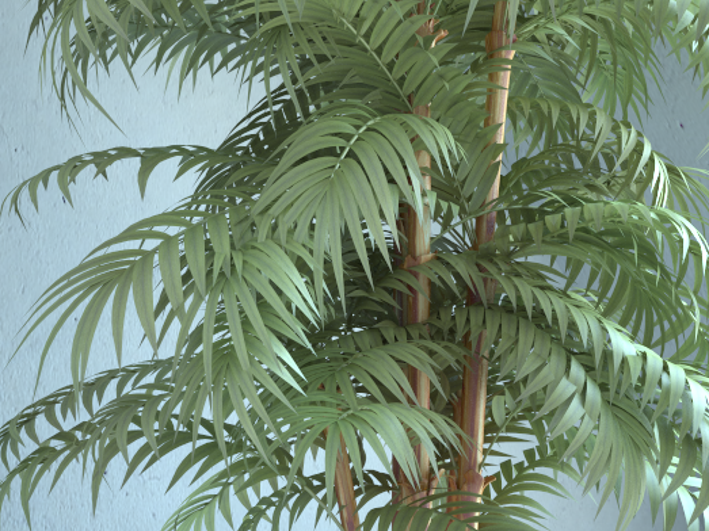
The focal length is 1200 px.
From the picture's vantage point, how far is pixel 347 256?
51.0 inches

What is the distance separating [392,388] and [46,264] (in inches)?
49.6

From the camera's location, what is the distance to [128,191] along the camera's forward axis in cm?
230

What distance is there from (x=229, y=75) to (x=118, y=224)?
0.39 metres

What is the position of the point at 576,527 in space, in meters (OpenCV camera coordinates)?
(0.52, 0.62, 2.87)

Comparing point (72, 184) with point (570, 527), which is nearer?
point (72, 184)

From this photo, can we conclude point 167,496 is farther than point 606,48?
Yes

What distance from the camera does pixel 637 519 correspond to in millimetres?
2975

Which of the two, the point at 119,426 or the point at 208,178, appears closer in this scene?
the point at 119,426

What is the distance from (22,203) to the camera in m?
2.19

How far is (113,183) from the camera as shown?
2282 millimetres

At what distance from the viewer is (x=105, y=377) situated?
51.7 inches

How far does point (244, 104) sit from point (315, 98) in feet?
3.21

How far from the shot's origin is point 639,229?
1.39 meters

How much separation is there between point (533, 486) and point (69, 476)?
43.7 inches

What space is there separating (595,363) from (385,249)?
0.26 m

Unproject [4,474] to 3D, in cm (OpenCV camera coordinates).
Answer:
(-63, 38, 216)

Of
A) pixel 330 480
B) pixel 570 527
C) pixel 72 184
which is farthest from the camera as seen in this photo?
pixel 570 527

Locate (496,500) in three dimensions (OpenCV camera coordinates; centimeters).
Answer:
(16, 27, 141)

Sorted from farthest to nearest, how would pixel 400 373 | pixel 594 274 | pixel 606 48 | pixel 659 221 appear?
1. pixel 606 48
2. pixel 594 274
3. pixel 659 221
4. pixel 400 373

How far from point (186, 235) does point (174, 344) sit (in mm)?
1311

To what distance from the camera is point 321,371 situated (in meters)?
1.20

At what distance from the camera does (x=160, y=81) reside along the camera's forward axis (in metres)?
2.34
